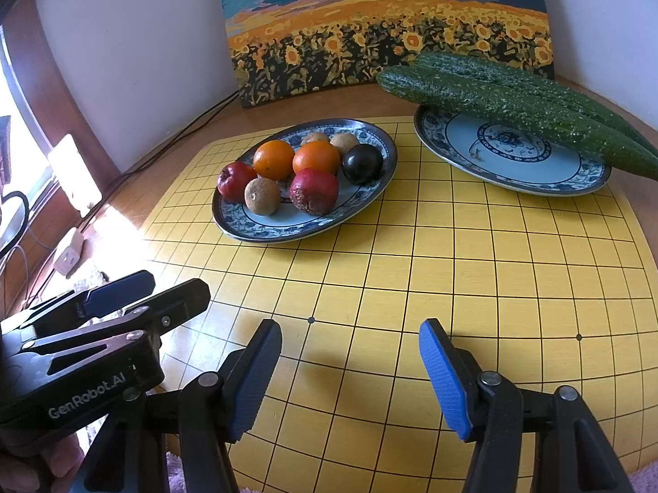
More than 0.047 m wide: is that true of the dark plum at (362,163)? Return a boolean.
false

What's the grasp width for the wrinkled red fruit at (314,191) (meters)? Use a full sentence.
The estimated width of the wrinkled red fruit at (314,191) is 0.030 m.

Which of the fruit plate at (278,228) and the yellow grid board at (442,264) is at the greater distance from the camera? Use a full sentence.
In this photo, of the fruit plate at (278,228) and the yellow grid board at (442,264), the more distant one is the fruit plate.

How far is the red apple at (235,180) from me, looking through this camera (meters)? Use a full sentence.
The red apple at (235,180) has a depth from the camera of 0.186 m.

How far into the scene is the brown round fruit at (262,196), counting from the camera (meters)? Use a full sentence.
The brown round fruit at (262,196) is at a depth of 0.176 m.

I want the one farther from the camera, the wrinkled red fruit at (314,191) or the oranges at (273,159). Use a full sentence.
In terms of distance to the camera, between the wrinkled red fruit at (314,191) and the oranges at (273,159) the larger belongs to the oranges.

